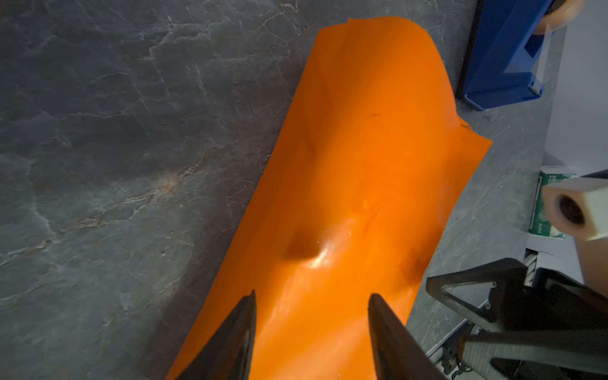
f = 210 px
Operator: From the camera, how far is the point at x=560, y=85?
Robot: 17.3in.
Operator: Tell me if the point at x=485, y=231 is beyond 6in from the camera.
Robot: Yes.
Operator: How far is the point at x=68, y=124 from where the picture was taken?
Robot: 4.6in.
